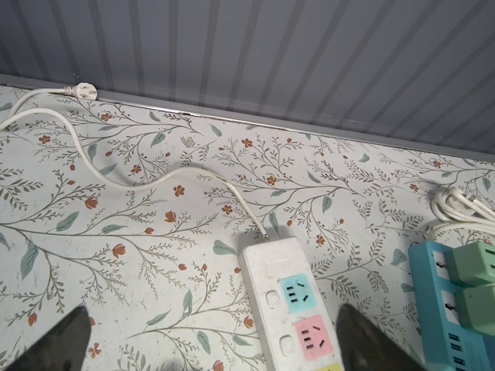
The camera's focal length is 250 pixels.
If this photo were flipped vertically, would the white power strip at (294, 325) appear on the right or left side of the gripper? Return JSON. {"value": "right"}
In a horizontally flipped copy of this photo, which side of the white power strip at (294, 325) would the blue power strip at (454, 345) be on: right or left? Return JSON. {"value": "left"}
